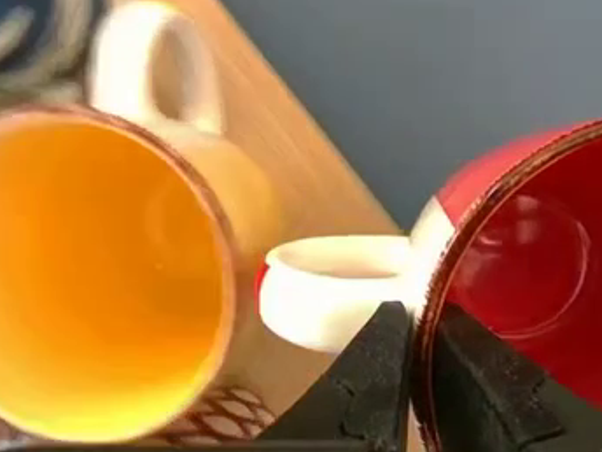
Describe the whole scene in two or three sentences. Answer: Two mugs are seen from close up, one with a yellow-orange inside and the other with a red inside, and both have pale handles. A dark gripper reaches in from the bottom and meets the rim of the mug on the right. Behind them are a light brown wooden-looking surface and a plain grey area.
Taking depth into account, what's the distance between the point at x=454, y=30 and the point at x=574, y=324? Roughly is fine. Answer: Approximately 6 in.
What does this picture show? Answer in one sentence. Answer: It shows a close-up of a dark gripper at the rim of one of two colourful mugs.
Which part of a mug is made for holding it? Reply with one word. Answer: Handle
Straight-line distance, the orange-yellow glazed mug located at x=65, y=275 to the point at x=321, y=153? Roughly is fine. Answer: It comes to 4 in.
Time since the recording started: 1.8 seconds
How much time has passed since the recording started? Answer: 1.8 seconds have passed since the recording started.
